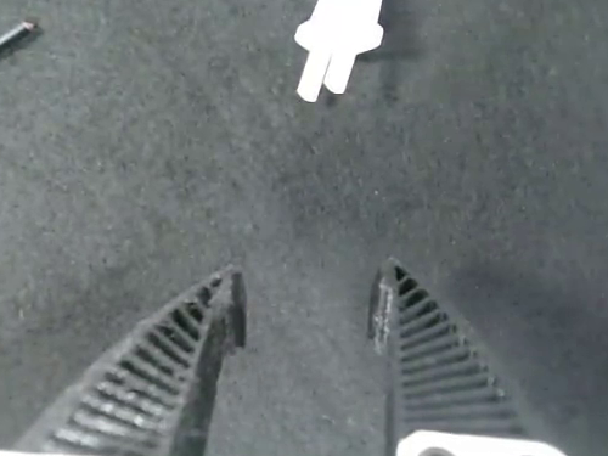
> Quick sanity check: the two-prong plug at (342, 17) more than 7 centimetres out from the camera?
Yes.
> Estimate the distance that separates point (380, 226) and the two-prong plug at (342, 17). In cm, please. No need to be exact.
~6 centimetres
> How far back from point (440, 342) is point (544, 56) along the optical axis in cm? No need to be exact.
Just about 3 centimetres.
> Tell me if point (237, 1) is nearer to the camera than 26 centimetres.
Yes.
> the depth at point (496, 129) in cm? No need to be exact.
Approximately 14 centimetres.
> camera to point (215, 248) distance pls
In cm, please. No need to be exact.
Depth: 15 centimetres.
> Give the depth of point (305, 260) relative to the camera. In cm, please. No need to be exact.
15 centimetres.
